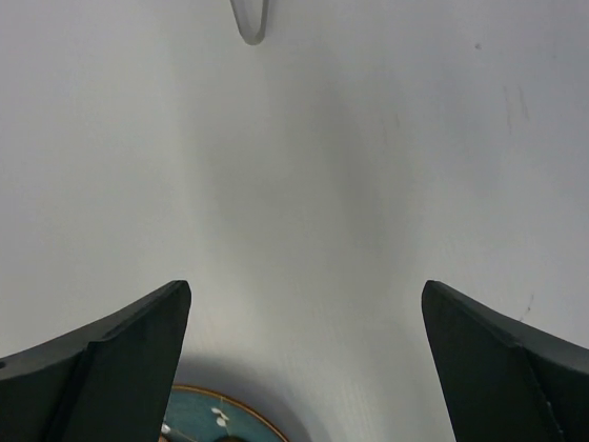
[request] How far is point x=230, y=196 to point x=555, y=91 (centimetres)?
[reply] 24.0 cm
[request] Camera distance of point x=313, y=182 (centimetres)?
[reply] 29.8 cm
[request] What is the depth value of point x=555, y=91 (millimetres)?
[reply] 280 mm
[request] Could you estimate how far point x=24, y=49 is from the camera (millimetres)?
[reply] 317 mm
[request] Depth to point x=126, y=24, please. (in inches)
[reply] 12.2 in
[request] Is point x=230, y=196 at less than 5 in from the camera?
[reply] no
